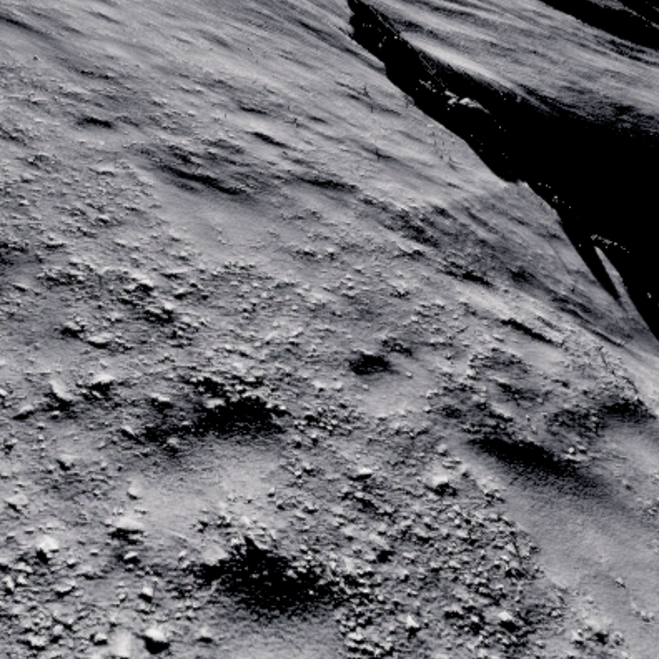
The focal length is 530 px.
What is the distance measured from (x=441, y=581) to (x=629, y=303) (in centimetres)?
802

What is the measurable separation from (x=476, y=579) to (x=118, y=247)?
3.49 metres

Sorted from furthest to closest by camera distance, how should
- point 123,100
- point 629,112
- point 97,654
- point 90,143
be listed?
point 629,112, point 123,100, point 90,143, point 97,654

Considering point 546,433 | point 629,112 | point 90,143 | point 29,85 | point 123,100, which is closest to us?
point 546,433

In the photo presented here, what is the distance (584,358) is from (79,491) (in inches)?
212

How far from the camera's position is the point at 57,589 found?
238 centimetres

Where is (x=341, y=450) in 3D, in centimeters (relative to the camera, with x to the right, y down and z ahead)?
(7, 79, 362)

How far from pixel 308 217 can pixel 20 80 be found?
369 cm

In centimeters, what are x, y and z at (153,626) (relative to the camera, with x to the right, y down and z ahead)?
(-80, 132, 244)

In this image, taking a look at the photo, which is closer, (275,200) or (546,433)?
(546,433)

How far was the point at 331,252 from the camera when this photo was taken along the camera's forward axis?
5.48 metres

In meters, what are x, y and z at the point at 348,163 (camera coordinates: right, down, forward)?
(0.26, -2.44, 7.65)

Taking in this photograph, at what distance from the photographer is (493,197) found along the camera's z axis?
9487mm

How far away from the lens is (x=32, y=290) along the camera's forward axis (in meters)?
3.55

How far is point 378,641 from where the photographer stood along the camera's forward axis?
111 inches

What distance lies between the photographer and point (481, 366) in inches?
196

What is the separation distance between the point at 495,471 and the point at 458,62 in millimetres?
66534

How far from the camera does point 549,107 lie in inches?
2541

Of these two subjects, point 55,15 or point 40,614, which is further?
point 55,15

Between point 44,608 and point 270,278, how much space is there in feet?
9.89

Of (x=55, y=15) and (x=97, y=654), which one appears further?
(x=55, y=15)

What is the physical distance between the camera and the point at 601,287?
30.7 feet

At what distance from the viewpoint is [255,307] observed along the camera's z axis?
435 centimetres
